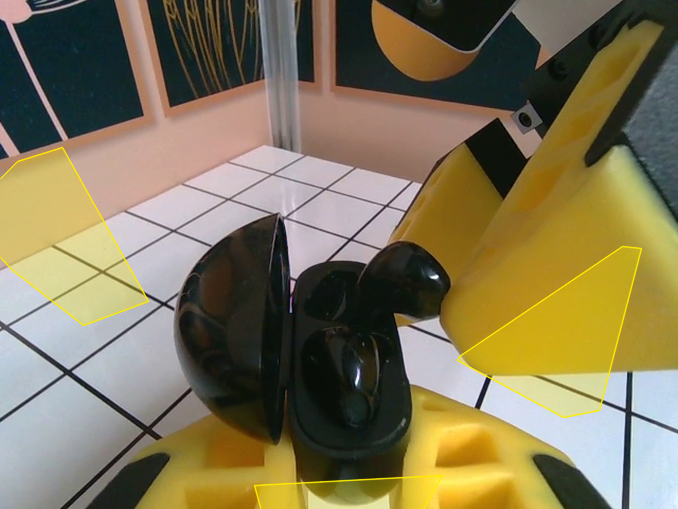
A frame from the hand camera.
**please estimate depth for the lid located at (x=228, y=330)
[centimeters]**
6.0 cm

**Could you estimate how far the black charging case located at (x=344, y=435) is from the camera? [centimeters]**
6.1 cm

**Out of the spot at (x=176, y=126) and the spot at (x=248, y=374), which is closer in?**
the spot at (x=248, y=374)

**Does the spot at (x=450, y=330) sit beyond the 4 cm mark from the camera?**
yes

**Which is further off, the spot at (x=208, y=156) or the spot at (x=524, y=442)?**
the spot at (x=208, y=156)

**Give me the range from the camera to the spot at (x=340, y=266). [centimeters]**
9.4 cm

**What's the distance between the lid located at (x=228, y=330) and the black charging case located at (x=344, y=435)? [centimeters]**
2.3 cm

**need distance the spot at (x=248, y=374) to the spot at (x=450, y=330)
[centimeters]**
3.7 cm

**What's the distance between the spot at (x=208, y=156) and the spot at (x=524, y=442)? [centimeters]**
67.8 cm

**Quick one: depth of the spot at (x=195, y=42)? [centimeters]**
58.9 cm

